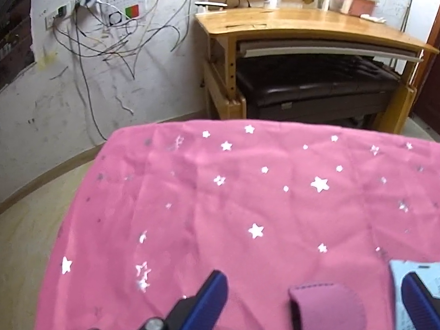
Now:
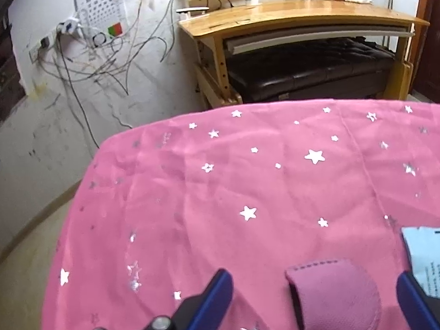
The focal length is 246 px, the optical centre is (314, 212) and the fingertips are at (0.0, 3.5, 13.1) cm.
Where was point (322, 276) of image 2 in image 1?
[319, 296]
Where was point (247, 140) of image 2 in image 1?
[258, 159]
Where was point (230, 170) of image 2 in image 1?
[240, 186]
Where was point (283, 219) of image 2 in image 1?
[287, 240]
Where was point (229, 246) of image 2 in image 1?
[237, 260]
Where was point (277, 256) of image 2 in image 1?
[280, 274]
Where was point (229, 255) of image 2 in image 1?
[236, 268]
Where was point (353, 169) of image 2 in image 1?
[353, 201]
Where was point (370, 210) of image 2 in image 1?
[365, 241]
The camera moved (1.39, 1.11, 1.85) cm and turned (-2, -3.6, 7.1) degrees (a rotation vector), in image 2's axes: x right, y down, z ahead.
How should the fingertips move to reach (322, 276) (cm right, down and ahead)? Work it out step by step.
Same point in image 1: (319, 296)
Lens distortion: small
With the camera's turn undone = (319, 296) rotated by (2, 3.6, -7.1) degrees = (344, 285)
Disparity in x = 344 - 322 = 22 px
Pixels from centre = 344 - 314 = 30 px
Depth = (focal length * move right - pixels from centre * move ahead) / disparity = (246 * 1.39 - 30 * 1.85) / 22 = (341.94 - 55.5) / 22 = 286.44 / 22 = 13.0 cm
Right of the camera = (x - centre x) * depth / focal length = (322 - 314) * 13.0 / 246 = 0.4 cm
Down from the camera = (y - centre y) * depth / focal length = (276 - 212) * 13.0 / 246 = 3.4 cm
Offset = (right, down, depth) - fingertips = (0.4, 3.4, 13.0) - (0.0, 3.5, 13.1) = (0.4, -0.1, -0.1) cm
Between the fingers? yes
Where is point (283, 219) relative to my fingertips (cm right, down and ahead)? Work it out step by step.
Same point in image 1: (287, 240)
Lens distortion: small
With the camera's turn undone = (287, 240) rotated by (2, 3.6, -7.1) degrees = (306, 233)
Disparity in x = 306 - 283 = 23 px
Pixels from centre = 306 - 314 = -8 px
Depth = (focal length * move right - pixels from centre * move ahead) / disparity = (246 * 1.39 - (-8) * 1.85) / 23 = (341.94 - (-14.8)) / 23 = 356.74 / 23 = 15.5 cm
Right of the camera = (x - centre x) * depth / focal length = (283 - 314) * 15.5 / 246 = -2.0 cm
Down from the camera = (y - centre y) * depth / focal length = (219 - 212) * 15.5 / 246 = 0.4 cm
Offset = (right, down, depth) - fingertips = (-2.0, 0.4, 15.5) - (0.0, 3.5, 13.1) = (-2.0, -3.1, 2.4) cm
Between the fingers? no
